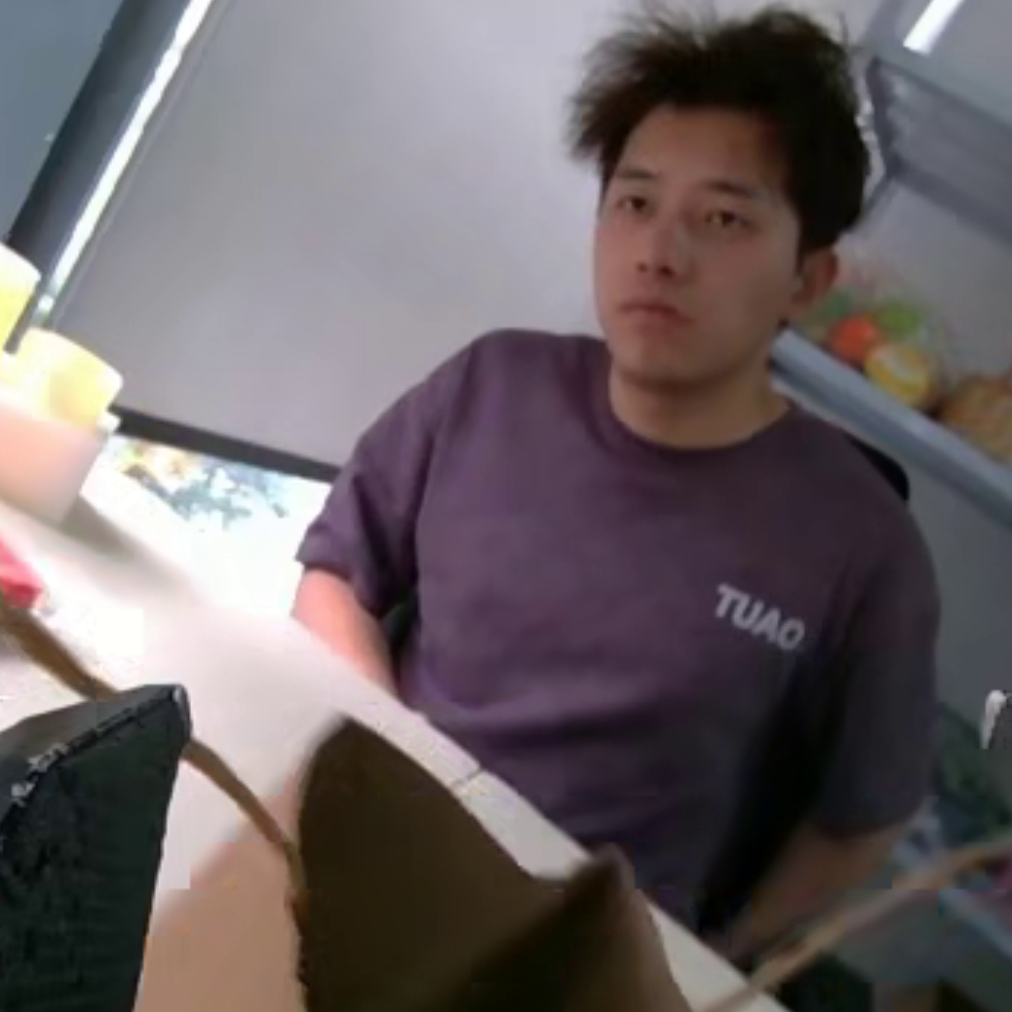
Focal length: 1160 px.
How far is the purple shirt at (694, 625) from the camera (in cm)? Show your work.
Actual size: about 55.7 cm
Edge pixels: (408, 392), (916, 806)
Size in the image = sqrt((916 - 408)^2 + (806 - 392)^2) = 655 px
Distance = focal length * actual size / size in the image = 1160 * 55.7 / 655 = 98.6 cm
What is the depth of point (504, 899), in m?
0.288
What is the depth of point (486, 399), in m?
1.007
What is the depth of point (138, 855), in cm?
9.3
